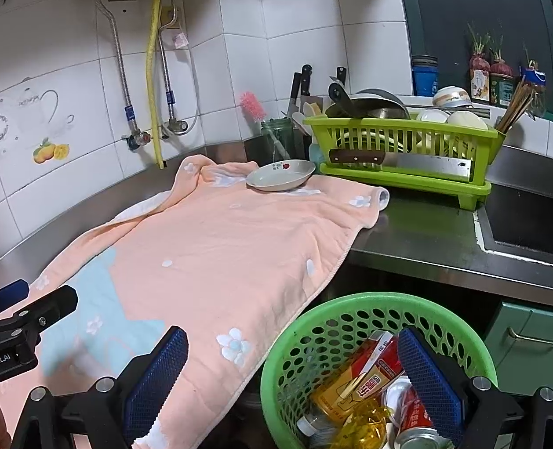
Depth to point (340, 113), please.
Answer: About 22.2 inches.
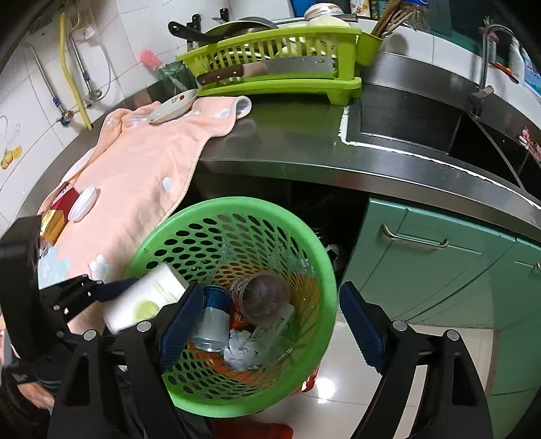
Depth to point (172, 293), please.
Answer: About 6.4 inches.
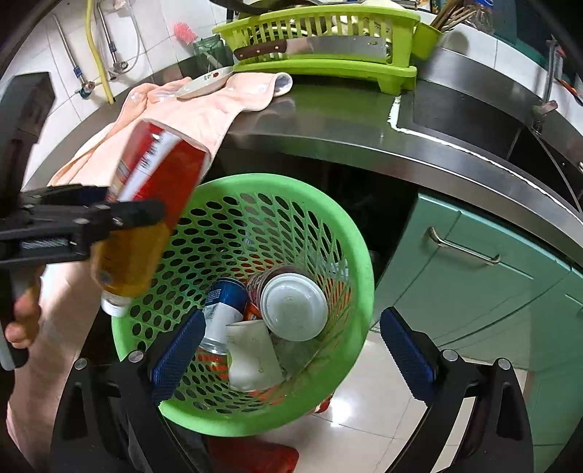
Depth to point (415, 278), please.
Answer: About 14.4 inches.
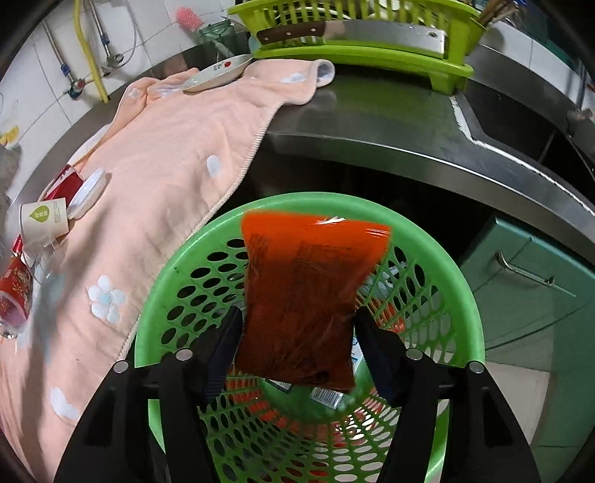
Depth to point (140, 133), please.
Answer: About 12.3 inches.
